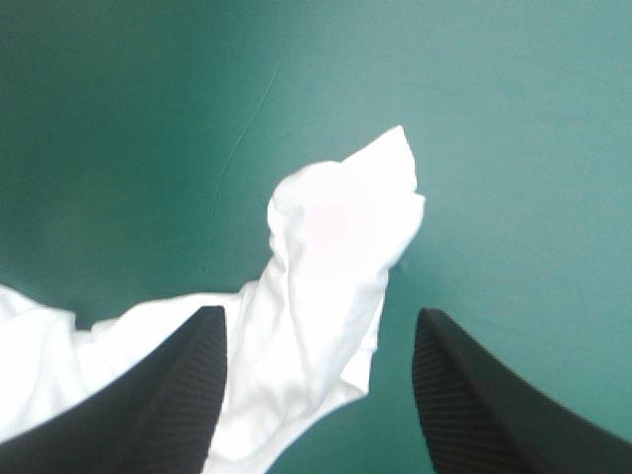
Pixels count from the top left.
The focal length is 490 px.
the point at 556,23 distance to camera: 23 centimeters
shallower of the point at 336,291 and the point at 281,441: the point at 336,291
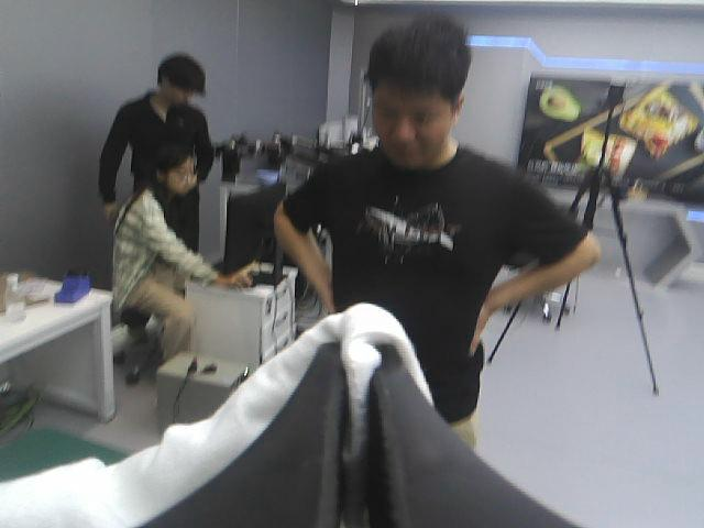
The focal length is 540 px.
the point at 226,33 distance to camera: 397 centimeters
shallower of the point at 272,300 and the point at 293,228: the point at 293,228
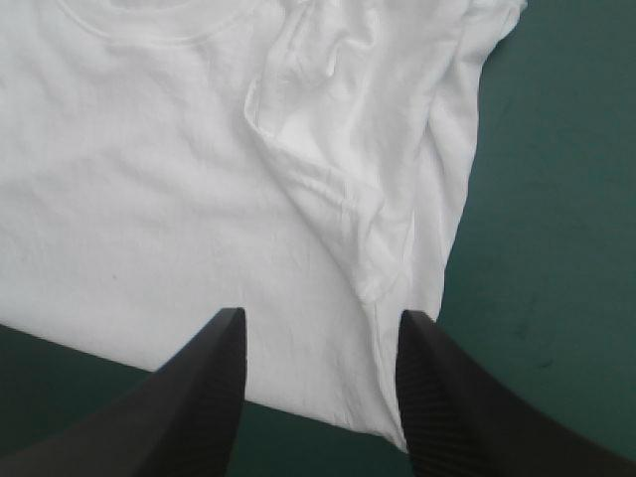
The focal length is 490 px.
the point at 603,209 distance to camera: 27 centimeters
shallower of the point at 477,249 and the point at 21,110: the point at 477,249
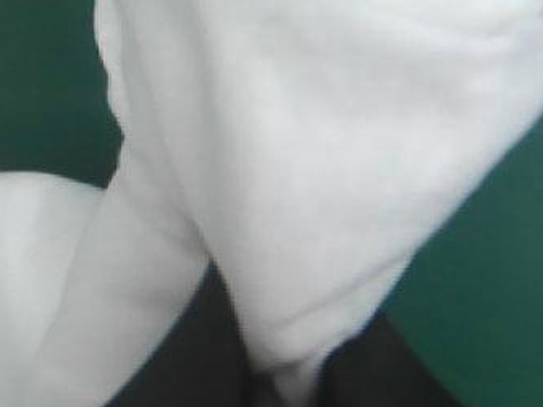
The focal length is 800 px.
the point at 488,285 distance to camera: 17 centimeters
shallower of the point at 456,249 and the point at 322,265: the point at 322,265
